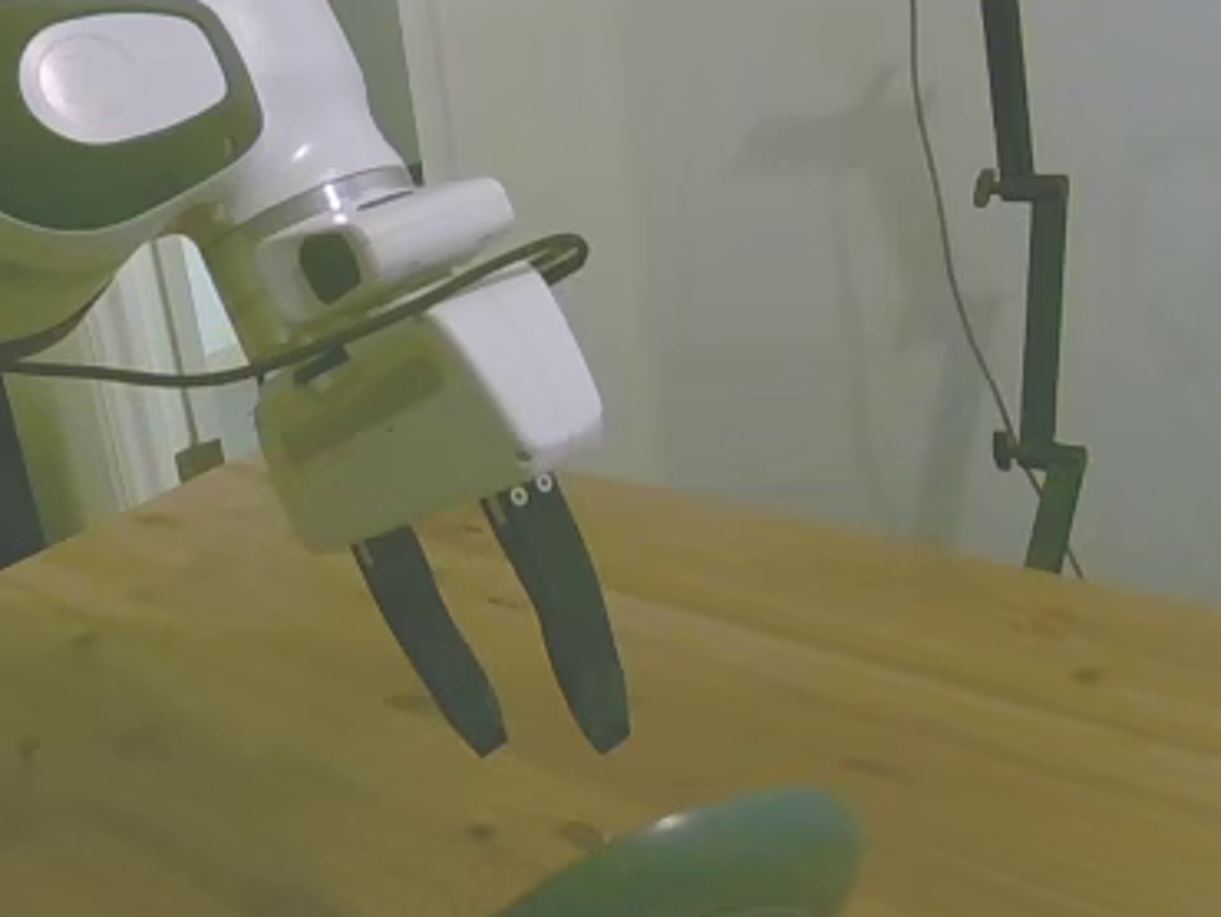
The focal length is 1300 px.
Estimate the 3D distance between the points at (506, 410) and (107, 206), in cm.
14.6
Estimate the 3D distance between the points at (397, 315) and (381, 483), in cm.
9.0
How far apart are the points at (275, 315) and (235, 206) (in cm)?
4.2
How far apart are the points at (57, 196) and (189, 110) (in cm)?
5.2
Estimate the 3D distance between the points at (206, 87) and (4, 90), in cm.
6.6
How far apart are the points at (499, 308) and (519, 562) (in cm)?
9.3
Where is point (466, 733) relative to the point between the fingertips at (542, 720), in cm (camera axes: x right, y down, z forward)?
-3.0, 1.4, 2.5
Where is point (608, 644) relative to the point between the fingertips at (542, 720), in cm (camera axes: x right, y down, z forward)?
2.3, -3.9, -3.4
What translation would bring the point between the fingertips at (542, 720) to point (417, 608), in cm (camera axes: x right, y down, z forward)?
-5.0, -3.5, 3.2
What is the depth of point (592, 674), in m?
0.458
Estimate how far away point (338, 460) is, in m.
0.521
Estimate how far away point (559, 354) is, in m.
0.434
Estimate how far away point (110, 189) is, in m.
0.420
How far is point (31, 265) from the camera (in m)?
0.440
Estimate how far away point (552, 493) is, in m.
0.457
